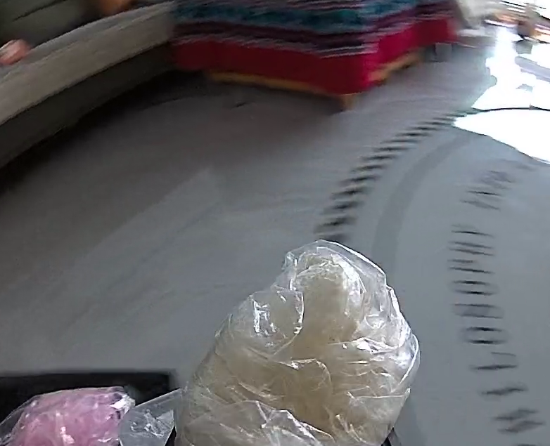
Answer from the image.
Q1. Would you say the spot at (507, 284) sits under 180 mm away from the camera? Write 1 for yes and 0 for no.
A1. 0

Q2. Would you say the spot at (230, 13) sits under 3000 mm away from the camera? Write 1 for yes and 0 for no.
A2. 1

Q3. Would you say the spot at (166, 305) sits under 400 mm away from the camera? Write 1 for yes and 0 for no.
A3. 0

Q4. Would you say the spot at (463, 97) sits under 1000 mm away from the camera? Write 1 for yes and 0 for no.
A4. 0

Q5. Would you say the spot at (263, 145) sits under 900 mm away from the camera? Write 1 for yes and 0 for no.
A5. 0

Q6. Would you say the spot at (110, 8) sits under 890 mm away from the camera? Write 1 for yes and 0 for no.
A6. 0

